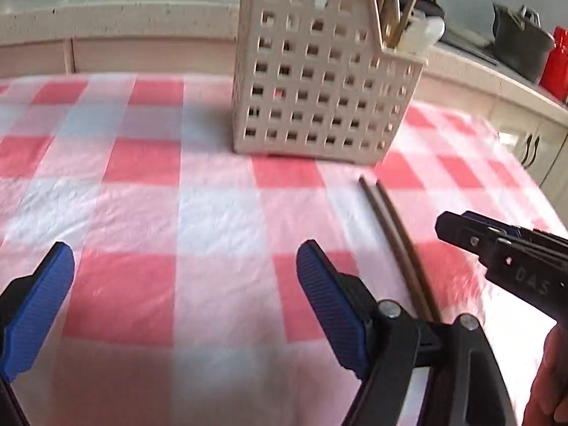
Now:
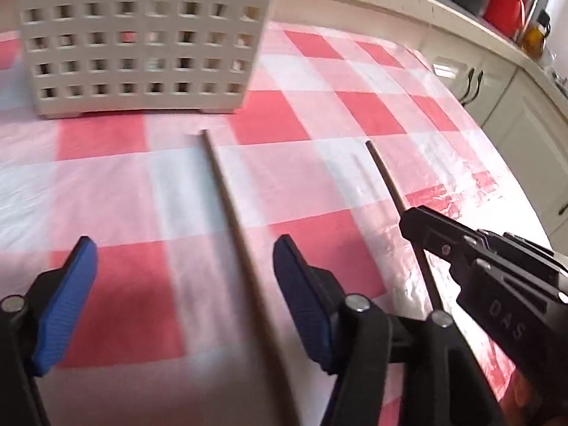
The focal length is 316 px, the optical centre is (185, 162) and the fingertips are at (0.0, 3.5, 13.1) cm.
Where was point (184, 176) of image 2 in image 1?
[356, 209]
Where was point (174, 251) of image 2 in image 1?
[360, 258]
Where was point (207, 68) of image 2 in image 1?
[368, 130]
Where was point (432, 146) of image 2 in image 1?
[503, 199]
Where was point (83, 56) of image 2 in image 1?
[288, 107]
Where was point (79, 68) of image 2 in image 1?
[283, 116]
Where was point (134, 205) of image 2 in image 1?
[327, 226]
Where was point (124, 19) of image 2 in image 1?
[325, 85]
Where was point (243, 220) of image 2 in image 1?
[401, 242]
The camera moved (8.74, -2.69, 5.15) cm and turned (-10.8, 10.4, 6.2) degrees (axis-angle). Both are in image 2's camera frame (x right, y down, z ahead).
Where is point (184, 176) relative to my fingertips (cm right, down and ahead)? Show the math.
In image 1: (356, 209)
Lens distortion: too large to triangulate
Depth by eye ≈ 17.8 cm
Right of the camera = (x - centre x) · depth / focal length = (184 - 185) · 17.8 / 316 = -0.1 cm
Down from the camera = (y - centre y) · depth / focal length = (176 - 162) · 17.8 / 316 = 0.8 cm
From the fingertips = (right, down, depth) - fingertips = (-0.1, 0.8, 17.8) - (0.0, 3.5, 13.1) = (-0.1, -2.7, 4.7) cm
If I closed now, would that point be between the fingertips? no
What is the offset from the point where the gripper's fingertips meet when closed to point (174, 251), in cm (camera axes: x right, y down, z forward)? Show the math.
In image 1: (360, 258)
Lens distortion: too large to triangulate
Depth by eye ≈ 14.8 cm
Right of the camera = (x - centre x) · depth / focal length = (174 - 185) · 14.8 / 316 = -0.5 cm
Down from the camera = (y - centre y) · depth / focal length = (251 - 162) · 14.8 / 316 = 4.2 cm
From the fingertips = (right, down, depth) - fingertips = (-0.5, 4.2, 14.8) - (0.0, 3.5, 13.1) = (-0.5, 0.7, 1.7) cm
If I closed now, would that point be between the fingertips? maybe
